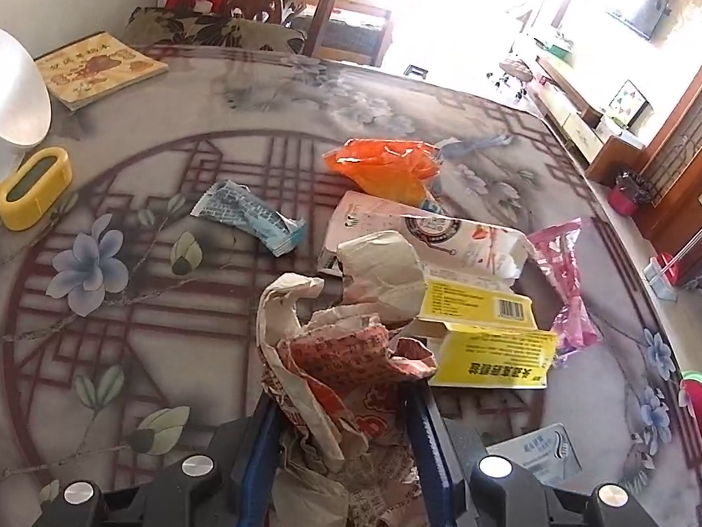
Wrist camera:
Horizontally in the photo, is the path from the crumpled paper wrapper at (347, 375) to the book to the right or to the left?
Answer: left
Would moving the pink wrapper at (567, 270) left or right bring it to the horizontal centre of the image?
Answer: left
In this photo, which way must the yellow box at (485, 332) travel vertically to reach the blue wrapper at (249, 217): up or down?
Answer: up
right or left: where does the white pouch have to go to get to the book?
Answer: left
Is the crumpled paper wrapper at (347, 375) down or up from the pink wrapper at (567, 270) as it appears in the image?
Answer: down
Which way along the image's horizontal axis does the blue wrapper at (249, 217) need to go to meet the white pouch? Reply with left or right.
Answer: right
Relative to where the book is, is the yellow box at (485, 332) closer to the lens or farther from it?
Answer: closer
